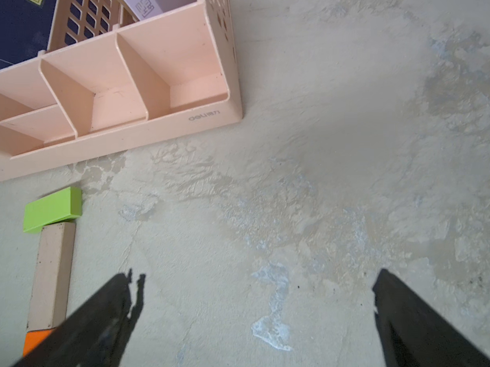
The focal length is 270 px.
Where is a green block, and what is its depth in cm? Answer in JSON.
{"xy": [58, 208], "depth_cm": 28.4}
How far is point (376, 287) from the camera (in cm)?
9.6
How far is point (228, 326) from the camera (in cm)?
22.1
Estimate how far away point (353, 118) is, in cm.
25.2
